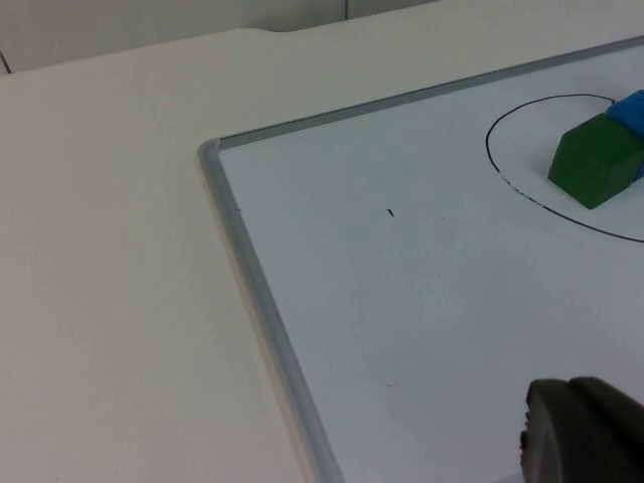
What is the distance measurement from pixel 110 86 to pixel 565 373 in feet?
1.72

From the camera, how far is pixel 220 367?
432 millimetres

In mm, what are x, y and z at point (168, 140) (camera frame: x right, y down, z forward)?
(-152, -108, 598)

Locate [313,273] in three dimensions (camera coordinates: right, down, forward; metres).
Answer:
(-0.010, 0.017, 0.486)

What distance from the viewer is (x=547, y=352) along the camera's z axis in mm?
436

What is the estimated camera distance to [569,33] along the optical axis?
0.72m

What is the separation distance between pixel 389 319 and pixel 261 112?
0.28m

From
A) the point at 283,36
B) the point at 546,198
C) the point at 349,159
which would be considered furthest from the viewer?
the point at 283,36

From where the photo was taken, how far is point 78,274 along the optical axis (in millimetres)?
490

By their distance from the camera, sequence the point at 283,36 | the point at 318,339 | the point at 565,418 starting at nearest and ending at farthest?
the point at 565,418 < the point at 318,339 < the point at 283,36

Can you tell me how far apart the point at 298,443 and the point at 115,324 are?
0.17m

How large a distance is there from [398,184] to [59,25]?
42.0 cm

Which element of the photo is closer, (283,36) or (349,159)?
(349,159)

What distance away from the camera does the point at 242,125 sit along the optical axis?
2.012 feet

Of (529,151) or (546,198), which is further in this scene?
(529,151)

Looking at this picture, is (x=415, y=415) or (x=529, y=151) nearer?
(x=415, y=415)

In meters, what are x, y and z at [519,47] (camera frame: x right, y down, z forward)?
(0.218, -0.230, 0.700)

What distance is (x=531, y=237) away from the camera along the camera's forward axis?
19.96 inches

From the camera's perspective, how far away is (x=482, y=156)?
0.57 metres

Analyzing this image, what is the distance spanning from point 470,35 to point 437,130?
0.19m

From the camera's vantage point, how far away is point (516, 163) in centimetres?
56.6

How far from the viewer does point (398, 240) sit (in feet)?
1.66

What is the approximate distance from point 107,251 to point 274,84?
0.27 metres
